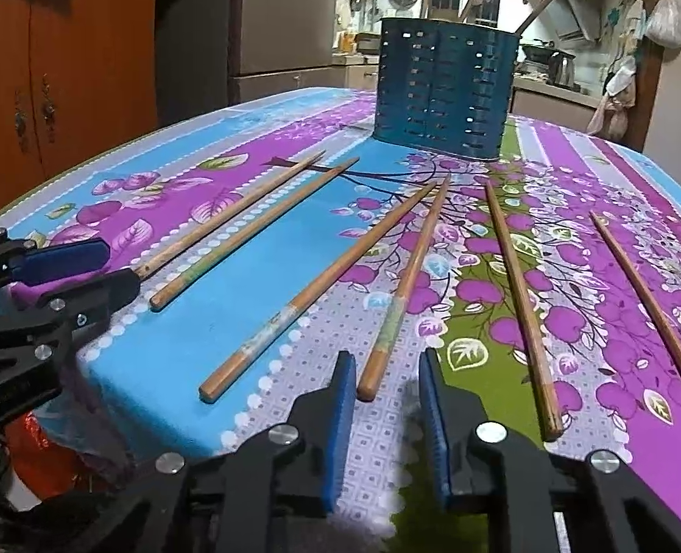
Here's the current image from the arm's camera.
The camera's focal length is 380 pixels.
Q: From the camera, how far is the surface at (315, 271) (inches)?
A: 7.3 in.
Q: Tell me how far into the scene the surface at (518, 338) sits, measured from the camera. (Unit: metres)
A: 0.146 m.
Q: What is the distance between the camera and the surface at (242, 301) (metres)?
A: 0.167 m.
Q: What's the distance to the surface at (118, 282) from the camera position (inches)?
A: 6.0 in.
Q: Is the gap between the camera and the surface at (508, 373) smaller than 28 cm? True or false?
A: True.
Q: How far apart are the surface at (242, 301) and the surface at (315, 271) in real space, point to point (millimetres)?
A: 40 mm.
